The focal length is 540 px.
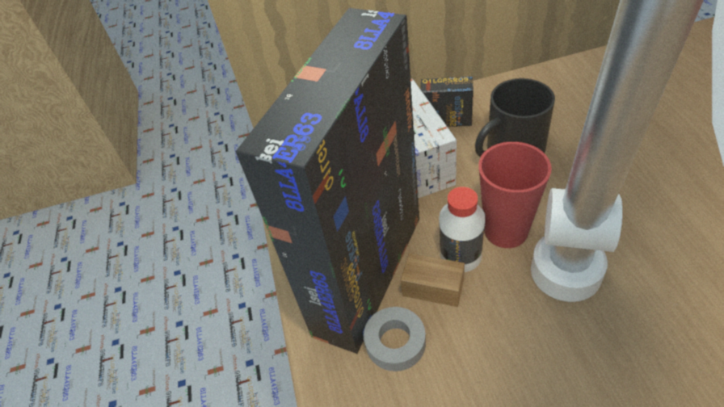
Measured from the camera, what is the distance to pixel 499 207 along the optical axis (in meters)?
0.561

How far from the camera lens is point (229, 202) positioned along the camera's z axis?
1693 mm

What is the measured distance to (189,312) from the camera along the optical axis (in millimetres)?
1446

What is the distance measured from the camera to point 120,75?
1.957 metres

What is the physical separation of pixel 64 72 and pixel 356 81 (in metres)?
1.349

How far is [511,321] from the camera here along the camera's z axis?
1.843ft

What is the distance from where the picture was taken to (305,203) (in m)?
0.383

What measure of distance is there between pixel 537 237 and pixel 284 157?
37.5 cm

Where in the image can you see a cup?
(511, 205)

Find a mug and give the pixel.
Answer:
[520,104]

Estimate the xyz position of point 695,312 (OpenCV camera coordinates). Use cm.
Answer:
(33.4, 11.0, 54.4)

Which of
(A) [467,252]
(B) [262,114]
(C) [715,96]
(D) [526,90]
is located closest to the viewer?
(C) [715,96]

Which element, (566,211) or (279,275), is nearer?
(566,211)

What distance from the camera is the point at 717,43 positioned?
6.5 centimetres

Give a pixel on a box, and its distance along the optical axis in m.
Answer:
(451,98), 0.726 m

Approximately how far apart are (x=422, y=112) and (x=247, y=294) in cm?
94.8

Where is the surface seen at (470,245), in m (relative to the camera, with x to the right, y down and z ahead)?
(0.114, 0.045, 0.571)

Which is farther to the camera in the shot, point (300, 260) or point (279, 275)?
point (279, 275)

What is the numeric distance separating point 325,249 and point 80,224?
154.7 centimetres

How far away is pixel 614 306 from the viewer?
55.9 centimetres
